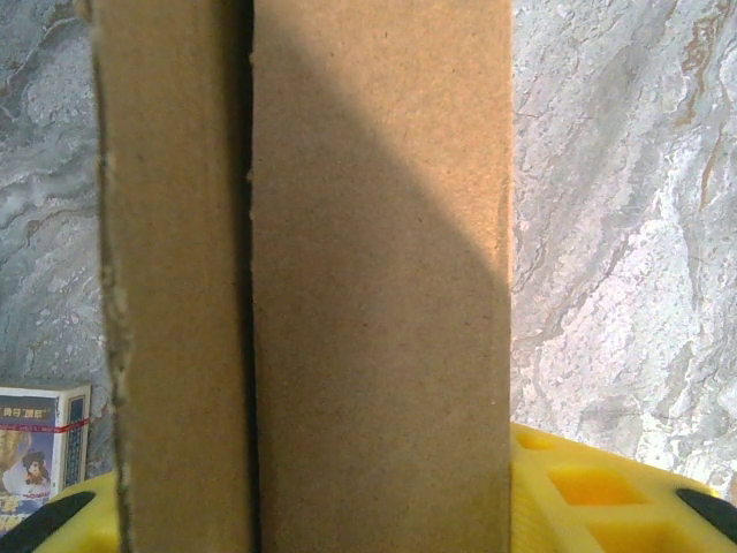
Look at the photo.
The point at (50, 77) lies at a distance from the small printed carton at (40, 432) of about 19 cm.
The vector from the point at (600, 469) to the box at (380, 289) has a length of 4 cm.
Depth-wise, the small printed carton at (40, 432) exceeds the point at (281, 204) by 14 cm.
The nearer to the camera, of the box at (380, 289) and the point at (589, 192), is the box at (380, 289).
Taking depth into account, the point at (536, 245) and the point at (427, 32) are 16 cm apart.
